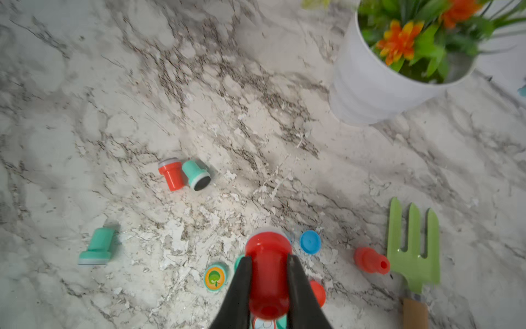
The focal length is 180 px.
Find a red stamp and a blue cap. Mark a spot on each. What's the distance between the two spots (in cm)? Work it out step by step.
Red stamp: at (269, 273), depth ≈ 7.9 cm
Blue cap: at (310, 241), depth ≈ 23.3 cm
Offset across the image ≈ 7.4 cm
Depth offset = 23.3 - 7.9 = 15.4 cm
Distance = √(offset across the image² + depth offset²) = √(7.4² + 15.4²) = 17.1 cm
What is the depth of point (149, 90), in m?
0.27
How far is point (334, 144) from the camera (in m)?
0.27
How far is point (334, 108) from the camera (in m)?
0.28
